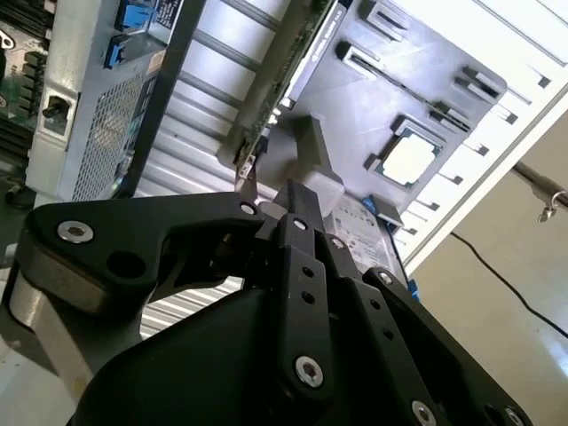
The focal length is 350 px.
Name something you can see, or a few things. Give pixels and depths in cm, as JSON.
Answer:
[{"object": "gpu", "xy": [289, 79], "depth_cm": 25.7}]

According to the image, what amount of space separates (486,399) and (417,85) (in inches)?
12.14

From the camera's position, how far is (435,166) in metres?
0.372

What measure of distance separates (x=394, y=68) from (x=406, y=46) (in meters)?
0.020

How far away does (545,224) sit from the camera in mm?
1494

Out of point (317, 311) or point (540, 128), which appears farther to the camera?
point (540, 128)

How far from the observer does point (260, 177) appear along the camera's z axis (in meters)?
0.380

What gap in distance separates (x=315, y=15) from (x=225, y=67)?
0.349 ft

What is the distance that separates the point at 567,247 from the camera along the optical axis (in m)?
1.567

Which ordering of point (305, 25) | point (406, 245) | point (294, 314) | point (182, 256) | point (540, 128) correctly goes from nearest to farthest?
point (294, 314) < point (182, 256) < point (305, 25) < point (540, 128) < point (406, 245)

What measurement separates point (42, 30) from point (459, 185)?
1.408 ft

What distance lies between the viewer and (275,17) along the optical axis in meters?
0.305

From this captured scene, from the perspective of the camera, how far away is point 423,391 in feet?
0.228

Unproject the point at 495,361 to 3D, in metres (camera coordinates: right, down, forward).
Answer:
(1.204, 0.846, 1.968)

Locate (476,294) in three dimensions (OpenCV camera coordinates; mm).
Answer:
(935, 396, 1687)

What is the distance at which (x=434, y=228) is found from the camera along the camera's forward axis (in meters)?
0.424

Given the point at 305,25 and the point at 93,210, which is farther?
the point at 305,25

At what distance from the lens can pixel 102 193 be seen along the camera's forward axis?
30.9 cm
